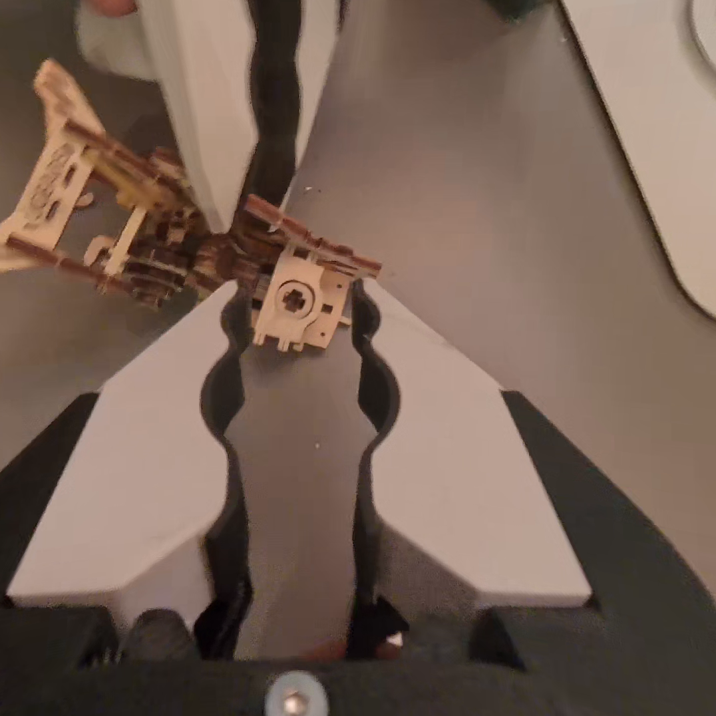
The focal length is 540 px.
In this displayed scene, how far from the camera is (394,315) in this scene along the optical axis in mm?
116

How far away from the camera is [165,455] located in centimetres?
7.9

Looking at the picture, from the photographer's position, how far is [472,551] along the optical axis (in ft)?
0.232

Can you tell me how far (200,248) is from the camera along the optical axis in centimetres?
16.1

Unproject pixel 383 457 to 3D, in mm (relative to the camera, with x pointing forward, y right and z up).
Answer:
(82, 3, -15)

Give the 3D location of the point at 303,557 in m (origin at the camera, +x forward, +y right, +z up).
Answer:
(0.176, -0.019, -0.064)

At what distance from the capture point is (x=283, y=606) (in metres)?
0.172

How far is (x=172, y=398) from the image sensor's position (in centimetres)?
8.9

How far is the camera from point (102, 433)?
0.265 ft

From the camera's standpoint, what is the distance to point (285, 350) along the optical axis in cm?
17.2

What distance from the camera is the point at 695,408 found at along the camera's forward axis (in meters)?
0.199

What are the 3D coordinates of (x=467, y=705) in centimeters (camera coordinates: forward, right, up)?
(5.2, 0.9, -3.2)
